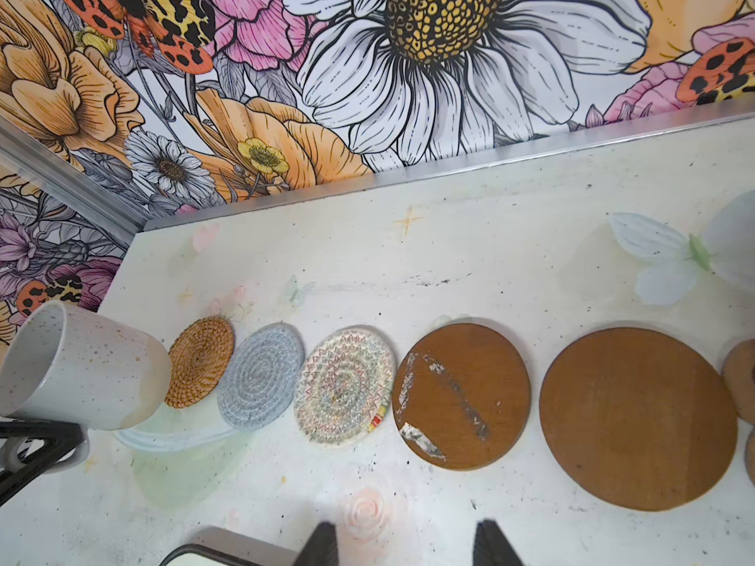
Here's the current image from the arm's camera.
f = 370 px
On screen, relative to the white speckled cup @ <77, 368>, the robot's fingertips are lower.
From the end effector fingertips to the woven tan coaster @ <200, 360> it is 16.4 in.
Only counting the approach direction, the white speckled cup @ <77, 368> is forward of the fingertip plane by 7.1 in.
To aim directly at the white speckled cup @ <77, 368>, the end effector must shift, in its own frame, down.
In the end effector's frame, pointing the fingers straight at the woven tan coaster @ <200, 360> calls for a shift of 9.2 in left and 5.5 in down.
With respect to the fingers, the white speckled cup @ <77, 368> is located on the left.
